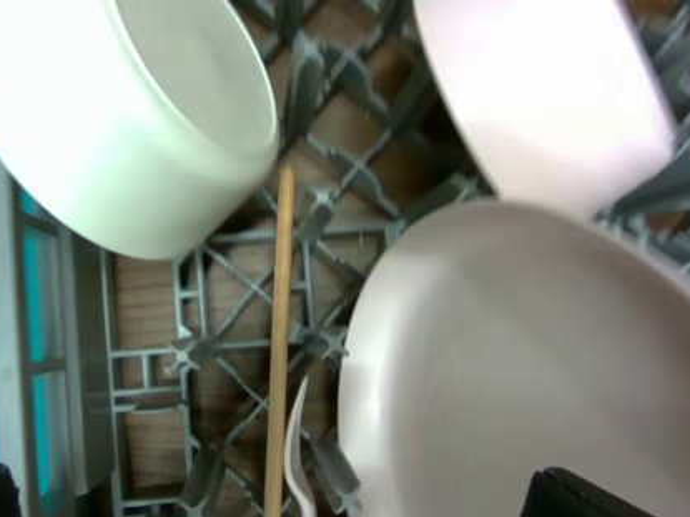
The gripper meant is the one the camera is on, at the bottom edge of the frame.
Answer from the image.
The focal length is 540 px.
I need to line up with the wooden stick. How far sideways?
right 0.5 cm
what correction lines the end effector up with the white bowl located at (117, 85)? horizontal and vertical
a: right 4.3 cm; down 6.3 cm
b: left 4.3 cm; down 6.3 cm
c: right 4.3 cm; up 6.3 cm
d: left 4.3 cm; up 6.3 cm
d
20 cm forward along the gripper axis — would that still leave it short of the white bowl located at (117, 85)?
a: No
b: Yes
a
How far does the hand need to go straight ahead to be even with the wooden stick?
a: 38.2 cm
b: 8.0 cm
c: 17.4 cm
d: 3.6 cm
c
